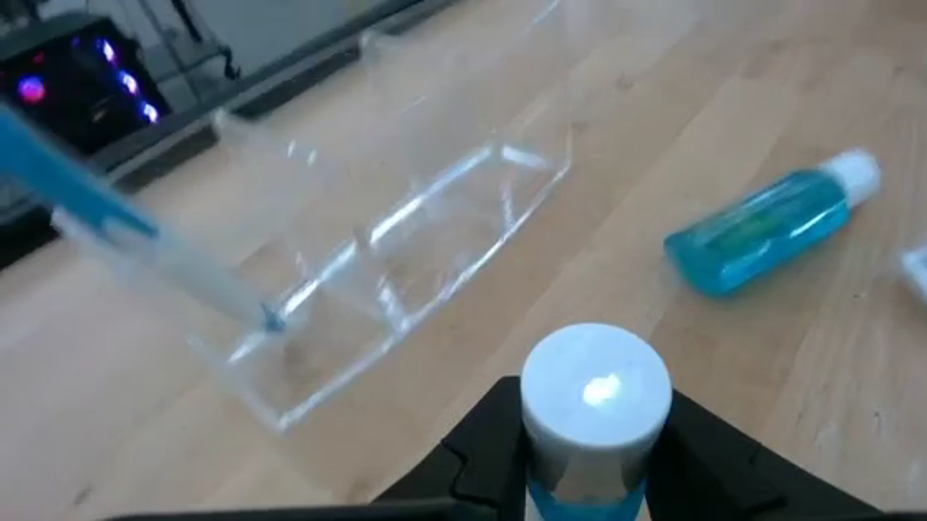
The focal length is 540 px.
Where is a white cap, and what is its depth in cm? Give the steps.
Pixel: (853, 168)
Opposite edges: (839, 155), (871, 193)
Span in the image = sqrt((871 - 839)**2 + (193 - 155)**2) = 50 px
Real span ~ 2.0 cm
Distance from the camera = focal length * real span / span in the image = 540 * 2.0 / 50 = 21.6 cm
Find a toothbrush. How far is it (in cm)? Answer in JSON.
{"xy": [72, 191], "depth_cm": 13.4}
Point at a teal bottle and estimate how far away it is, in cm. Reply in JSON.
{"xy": [750, 238], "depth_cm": 19.7}
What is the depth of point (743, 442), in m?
0.077
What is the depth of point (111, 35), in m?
1.886
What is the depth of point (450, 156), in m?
0.288
